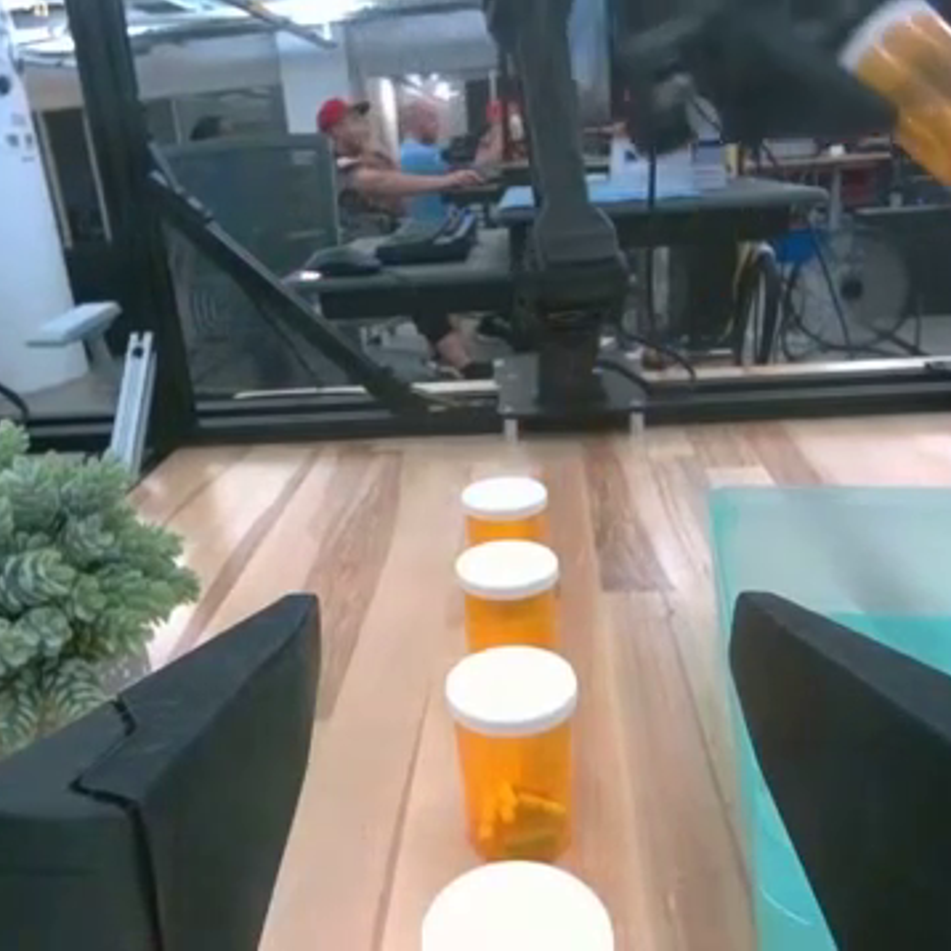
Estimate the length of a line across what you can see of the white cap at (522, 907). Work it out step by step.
Actual size: about 4.3 cm
Opposite edges: (431, 907), (604, 907)
Size in the image = 604 - 431 = 173 px
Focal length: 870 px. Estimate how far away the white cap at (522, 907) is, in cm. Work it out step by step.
Distance from the camera = focal length * actual size / size in the image = 870 * 4.3 / 173 = 21.6 cm
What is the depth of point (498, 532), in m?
0.445
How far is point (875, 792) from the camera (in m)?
0.076
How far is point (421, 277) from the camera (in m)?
1.190
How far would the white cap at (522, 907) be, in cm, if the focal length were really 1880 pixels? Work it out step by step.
Distance from the camera = focal length * actual size / size in the image = 1880 * 4.3 / 173 = 46.7 cm
